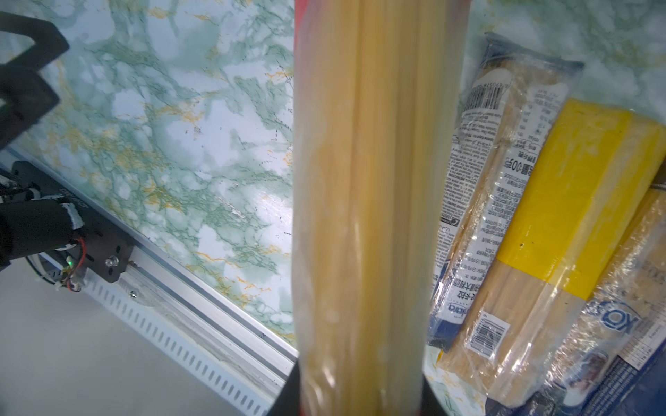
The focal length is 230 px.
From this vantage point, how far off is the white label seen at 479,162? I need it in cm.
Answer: It's 19.4 centimeters away.
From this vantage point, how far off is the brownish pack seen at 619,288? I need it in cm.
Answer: It's 19.0 centimeters away.
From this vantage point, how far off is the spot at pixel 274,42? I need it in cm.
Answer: It's 24.1 centimeters away.
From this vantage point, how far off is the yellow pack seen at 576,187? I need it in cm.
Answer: It's 18.9 centimeters away.
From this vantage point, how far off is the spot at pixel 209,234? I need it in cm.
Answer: It's 28.4 centimeters away.
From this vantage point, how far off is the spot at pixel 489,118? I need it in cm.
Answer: It's 19.2 centimeters away.
